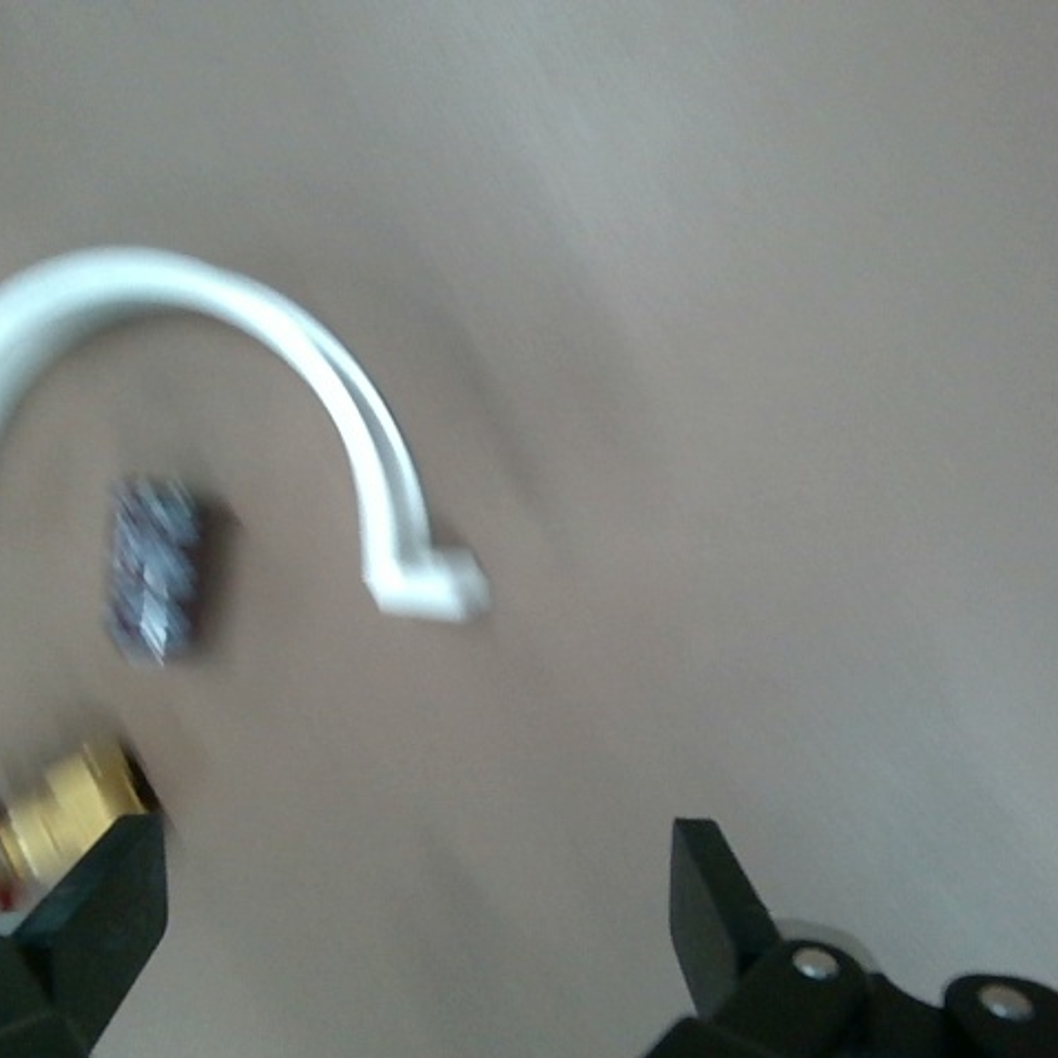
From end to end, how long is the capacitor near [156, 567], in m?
0.052 m

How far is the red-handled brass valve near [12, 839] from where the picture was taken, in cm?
27.2 cm

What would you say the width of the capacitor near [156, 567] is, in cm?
2.5 cm

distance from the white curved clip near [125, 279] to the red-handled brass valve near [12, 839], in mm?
179 mm

